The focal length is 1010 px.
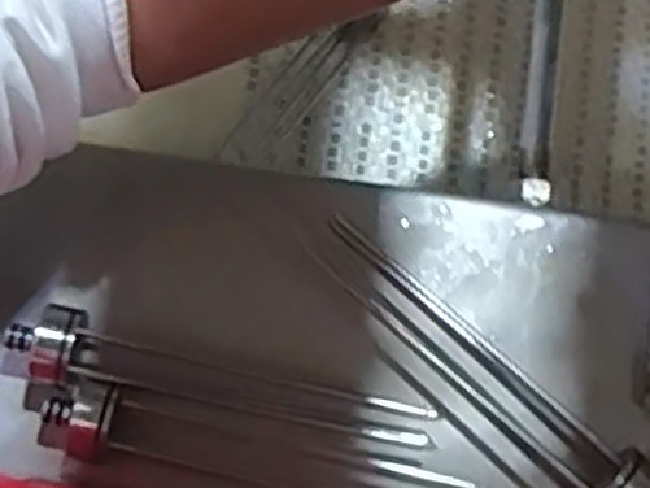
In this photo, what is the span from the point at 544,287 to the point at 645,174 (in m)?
0.21

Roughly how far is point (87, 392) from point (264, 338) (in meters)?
0.09

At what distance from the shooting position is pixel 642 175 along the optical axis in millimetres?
658

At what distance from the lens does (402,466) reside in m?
0.46

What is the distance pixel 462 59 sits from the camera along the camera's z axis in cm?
67.2

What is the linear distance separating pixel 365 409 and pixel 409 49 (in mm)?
296

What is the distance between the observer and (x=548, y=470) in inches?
18.00

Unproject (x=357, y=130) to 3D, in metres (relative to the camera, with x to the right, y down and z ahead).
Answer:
(0.021, -0.074, 0.662)

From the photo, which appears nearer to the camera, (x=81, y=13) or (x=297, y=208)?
(x=81, y=13)

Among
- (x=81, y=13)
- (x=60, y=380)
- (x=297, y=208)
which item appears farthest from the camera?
(x=297, y=208)

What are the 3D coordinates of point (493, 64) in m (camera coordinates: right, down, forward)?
(0.111, -0.119, 0.675)

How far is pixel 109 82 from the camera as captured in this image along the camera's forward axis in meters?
0.37

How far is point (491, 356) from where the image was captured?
1.548 ft

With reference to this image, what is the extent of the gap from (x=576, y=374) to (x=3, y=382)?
10.55 inches

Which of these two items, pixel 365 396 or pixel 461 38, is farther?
pixel 461 38

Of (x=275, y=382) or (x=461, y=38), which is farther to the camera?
(x=461, y=38)

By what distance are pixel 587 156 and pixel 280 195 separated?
25.6 cm

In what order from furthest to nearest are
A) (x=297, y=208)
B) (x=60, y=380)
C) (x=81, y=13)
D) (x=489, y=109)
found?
(x=489, y=109)
(x=297, y=208)
(x=60, y=380)
(x=81, y=13)

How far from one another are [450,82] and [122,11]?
36.1cm

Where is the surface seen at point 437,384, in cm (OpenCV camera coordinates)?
(5.2, 6.5, 47.0)

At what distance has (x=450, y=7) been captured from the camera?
2.205 feet

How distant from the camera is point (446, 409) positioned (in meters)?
0.47

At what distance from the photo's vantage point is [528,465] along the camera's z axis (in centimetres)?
45.8
